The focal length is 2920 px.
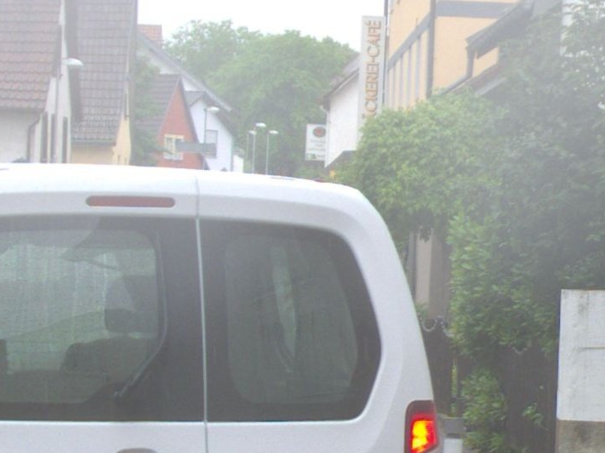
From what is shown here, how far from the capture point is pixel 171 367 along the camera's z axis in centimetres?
753

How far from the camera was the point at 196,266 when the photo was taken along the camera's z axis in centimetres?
756

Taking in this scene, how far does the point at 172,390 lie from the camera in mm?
7504

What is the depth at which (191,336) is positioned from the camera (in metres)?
7.62

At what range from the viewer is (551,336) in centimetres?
2141

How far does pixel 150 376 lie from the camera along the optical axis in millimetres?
7531

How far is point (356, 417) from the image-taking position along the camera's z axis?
7.70 m

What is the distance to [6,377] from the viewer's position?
24.6ft
